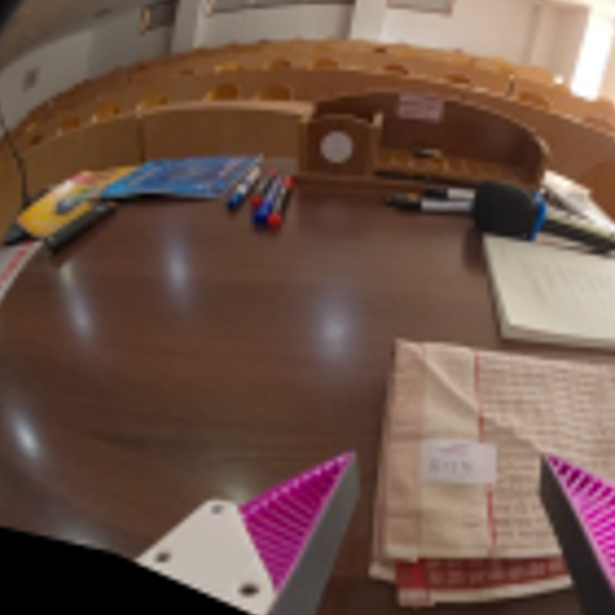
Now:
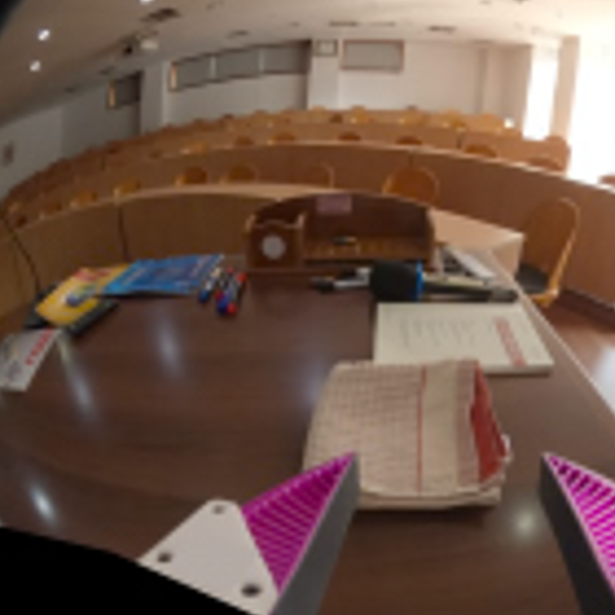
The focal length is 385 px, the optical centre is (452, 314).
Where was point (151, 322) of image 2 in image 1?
[157, 233]
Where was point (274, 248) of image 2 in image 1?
[339, 149]
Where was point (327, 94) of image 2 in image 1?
[371, 27]
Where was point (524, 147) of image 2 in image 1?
[577, 104]
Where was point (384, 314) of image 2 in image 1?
[496, 251]
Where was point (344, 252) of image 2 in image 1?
[428, 167]
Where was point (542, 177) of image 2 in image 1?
[602, 137]
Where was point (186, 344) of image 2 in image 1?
[203, 265]
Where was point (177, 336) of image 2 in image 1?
[192, 252]
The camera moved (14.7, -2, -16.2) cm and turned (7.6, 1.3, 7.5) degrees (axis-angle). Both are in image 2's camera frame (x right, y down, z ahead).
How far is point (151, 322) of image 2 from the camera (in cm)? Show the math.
In image 1: (157, 233)
Lens distortion: too large to triangulate
Estimated depth ≈ 53.5 cm
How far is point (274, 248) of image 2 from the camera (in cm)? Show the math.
In image 1: (339, 149)
Lens distortion: too large to triangulate
Estimated depth ≈ 71.1 cm
